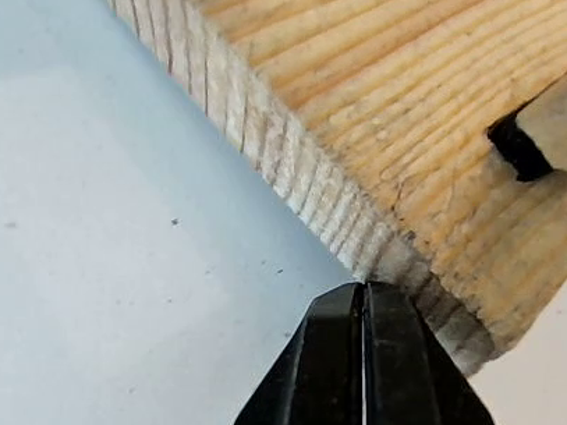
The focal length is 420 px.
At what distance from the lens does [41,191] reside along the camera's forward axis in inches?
4.26

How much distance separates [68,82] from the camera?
0.120 m

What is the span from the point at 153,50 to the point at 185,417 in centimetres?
9.1

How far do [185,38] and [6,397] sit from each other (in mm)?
81

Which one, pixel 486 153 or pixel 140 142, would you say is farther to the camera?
pixel 140 142

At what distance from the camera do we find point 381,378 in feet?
0.194

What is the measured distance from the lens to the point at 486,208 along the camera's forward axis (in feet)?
0.279

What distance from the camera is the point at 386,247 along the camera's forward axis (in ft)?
0.272

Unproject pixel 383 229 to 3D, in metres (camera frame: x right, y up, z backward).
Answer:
(0.020, -0.003, -0.081)

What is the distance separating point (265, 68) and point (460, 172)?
4.5 centimetres

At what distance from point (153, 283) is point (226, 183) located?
31 mm

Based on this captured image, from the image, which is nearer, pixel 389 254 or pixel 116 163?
pixel 389 254

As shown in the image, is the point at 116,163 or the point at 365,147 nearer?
the point at 365,147

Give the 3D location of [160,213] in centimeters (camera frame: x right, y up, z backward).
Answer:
(-2.9, -0.1, -11.0)

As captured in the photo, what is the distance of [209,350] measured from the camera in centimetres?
9.9

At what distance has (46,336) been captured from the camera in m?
0.095

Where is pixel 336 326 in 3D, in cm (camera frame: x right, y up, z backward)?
(0.9, -2.0, -7.2)

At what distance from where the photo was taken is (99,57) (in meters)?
0.124

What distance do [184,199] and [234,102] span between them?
29 millimetres

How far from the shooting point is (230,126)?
0.350ft
